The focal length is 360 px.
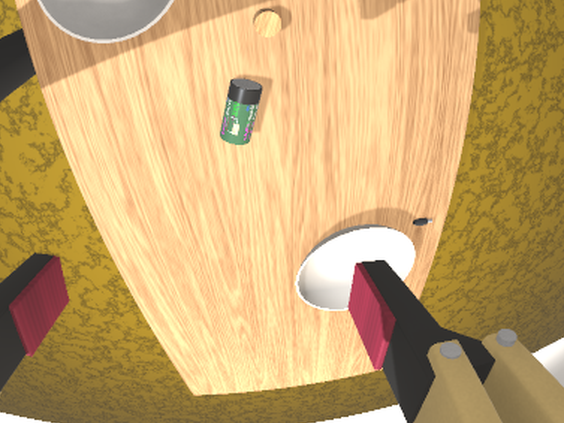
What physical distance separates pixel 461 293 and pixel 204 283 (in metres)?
2.52

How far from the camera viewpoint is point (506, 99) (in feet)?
4.87

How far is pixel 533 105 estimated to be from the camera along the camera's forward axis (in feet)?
5.02

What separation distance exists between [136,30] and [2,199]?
5.742ft

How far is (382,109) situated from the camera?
1.296 feet

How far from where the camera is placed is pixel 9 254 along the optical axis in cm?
168.5

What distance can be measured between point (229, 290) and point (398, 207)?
285 mm

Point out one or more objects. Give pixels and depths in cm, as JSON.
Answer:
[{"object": "battery", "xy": [240, 111], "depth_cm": 33.8}, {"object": "cylinder", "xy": [267, 23], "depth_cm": 29.6}]

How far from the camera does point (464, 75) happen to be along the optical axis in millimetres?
380

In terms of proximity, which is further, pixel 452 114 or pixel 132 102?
pixel 452 114

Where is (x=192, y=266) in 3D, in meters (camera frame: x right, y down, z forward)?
(-0.129, 0.083, 0.516)

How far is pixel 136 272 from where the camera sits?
1.681 ft

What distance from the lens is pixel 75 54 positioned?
0.30m

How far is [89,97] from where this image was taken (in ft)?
1.09

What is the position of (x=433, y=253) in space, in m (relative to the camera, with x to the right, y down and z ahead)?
(0.256, 0.076, 0.580)

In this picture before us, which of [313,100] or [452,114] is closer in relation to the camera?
[313,100]

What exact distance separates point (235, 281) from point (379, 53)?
381mm
